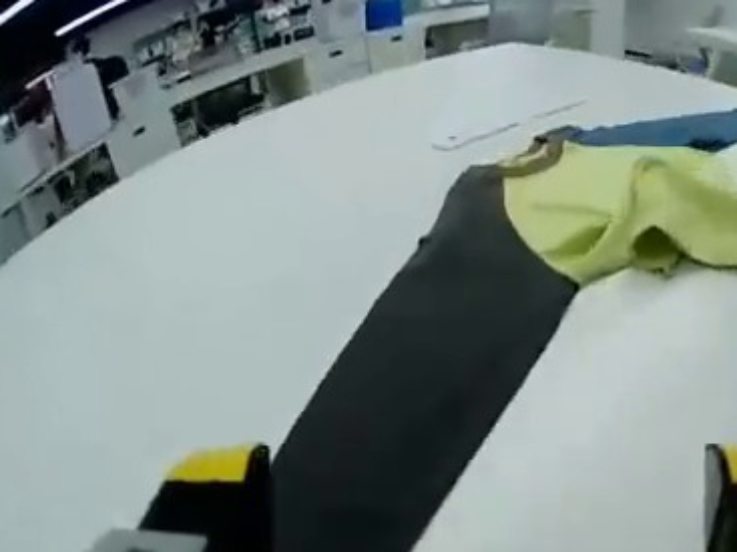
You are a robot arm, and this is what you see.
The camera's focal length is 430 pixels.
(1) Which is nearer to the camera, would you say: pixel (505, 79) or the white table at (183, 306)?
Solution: the white table at (183, 306)
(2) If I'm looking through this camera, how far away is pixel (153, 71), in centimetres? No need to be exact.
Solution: 184 centimetres
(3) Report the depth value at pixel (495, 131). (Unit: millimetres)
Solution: 565 millimetres
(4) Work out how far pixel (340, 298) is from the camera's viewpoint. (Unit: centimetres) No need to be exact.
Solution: 35 centimetres
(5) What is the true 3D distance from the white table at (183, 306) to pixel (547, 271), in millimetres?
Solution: 346 millimetres
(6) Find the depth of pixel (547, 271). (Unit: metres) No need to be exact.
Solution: 0.31 metres
